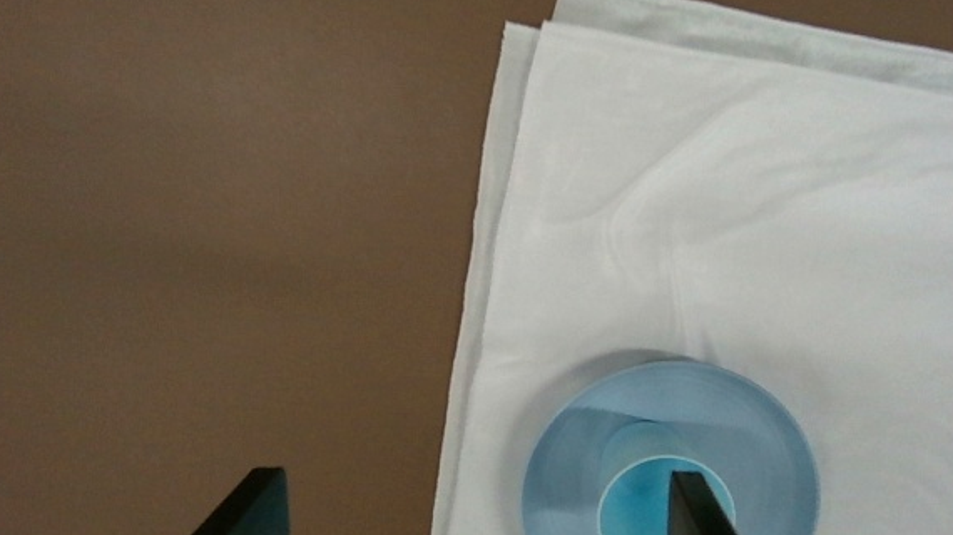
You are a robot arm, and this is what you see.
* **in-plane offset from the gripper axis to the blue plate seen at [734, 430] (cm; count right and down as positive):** +15, +7
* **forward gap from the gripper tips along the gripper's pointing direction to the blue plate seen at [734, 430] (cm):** 26
